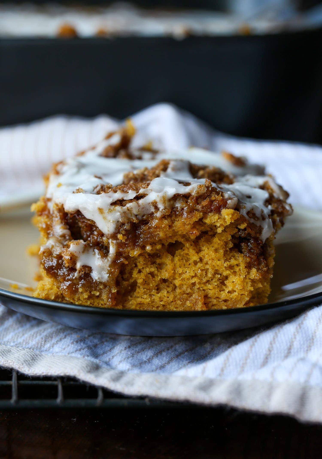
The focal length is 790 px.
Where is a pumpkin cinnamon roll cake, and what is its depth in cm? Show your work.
Location: (157, 228)
Edges: (35, 224), (278, 230)
Apparent size = √((278 − 35)² + (230 − 224)²) = 243 px
Actual size ≈ 8.0 cm
Depth = focal length × actual size / apparent size = 790 × 8.0 / 243 = 26.0 cm
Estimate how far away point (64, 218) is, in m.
0.267
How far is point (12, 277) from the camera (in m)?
0.286
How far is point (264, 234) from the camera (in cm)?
26.1
